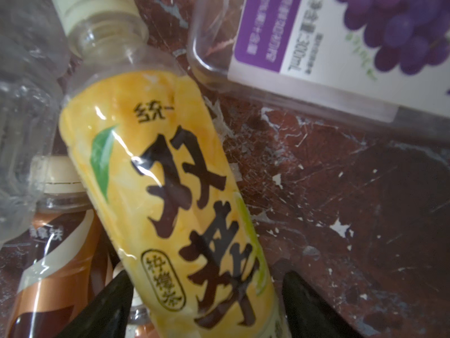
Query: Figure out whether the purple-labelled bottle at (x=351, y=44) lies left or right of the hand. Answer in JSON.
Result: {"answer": "right"}
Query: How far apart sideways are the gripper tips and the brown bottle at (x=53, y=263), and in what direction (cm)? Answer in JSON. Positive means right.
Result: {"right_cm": -7.9}
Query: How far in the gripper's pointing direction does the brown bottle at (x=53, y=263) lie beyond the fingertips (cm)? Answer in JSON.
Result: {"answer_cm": 0.8}
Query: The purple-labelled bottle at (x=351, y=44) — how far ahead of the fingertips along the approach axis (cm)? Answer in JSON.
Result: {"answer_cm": 1.4}
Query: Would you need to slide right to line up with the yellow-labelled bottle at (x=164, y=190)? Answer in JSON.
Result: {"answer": false}
